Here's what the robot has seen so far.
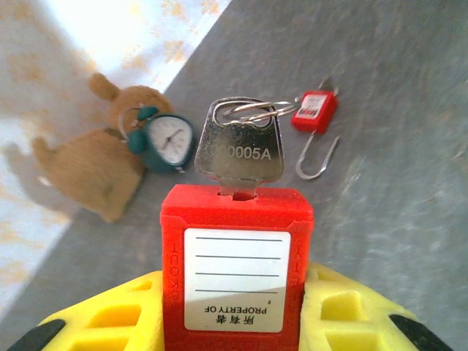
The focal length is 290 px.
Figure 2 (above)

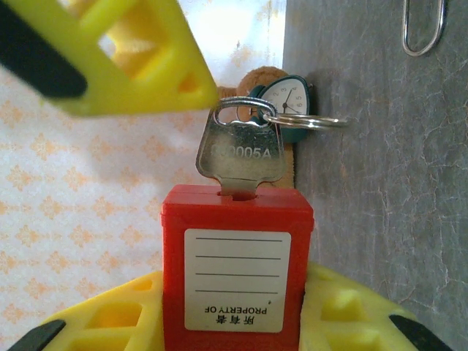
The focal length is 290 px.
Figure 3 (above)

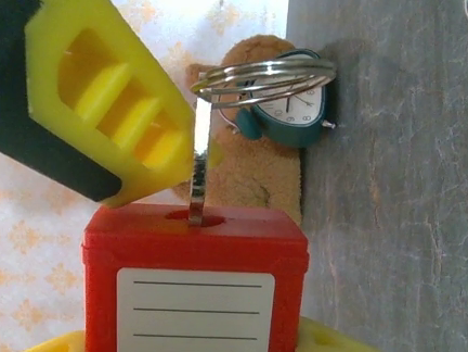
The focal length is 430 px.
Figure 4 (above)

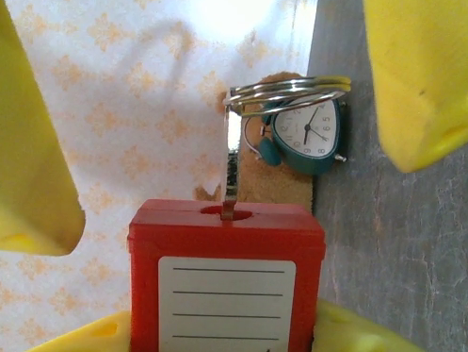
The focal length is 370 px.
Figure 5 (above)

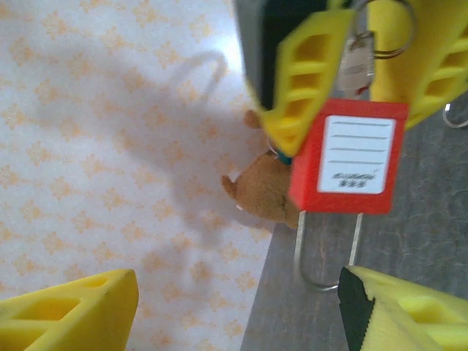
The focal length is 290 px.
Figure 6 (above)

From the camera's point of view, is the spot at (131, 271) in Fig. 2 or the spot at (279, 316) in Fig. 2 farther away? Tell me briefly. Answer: The spot at (131, 271) in Fig. 2 is further.
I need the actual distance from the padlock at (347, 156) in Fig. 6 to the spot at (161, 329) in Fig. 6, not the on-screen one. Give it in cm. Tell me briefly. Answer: My estimate is 80.9 cm.
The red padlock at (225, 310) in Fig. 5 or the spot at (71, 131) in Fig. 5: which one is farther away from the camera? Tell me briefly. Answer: The spot at (71, 131) in Fig. 5 is further away.
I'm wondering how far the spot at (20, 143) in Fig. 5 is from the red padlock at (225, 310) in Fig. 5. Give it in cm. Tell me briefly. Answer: That's roughly 5.4 cm.
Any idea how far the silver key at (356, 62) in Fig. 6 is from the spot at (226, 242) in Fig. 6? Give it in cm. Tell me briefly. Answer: roughly 65.6 cm
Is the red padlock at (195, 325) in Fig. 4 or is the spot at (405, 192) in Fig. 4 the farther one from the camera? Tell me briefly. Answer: It's the spot at (405, 192) in Fig. 4.
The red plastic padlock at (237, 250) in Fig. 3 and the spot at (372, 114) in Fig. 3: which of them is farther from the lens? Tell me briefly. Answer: The spot at (372, 114) in Fig. 3 lies farther out.
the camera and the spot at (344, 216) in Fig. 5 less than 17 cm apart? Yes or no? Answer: no
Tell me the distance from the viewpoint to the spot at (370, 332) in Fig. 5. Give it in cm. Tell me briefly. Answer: 7.2 cm, roughly.
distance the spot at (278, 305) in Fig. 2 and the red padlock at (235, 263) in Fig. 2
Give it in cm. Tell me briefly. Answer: Roughly 1.4 cm.
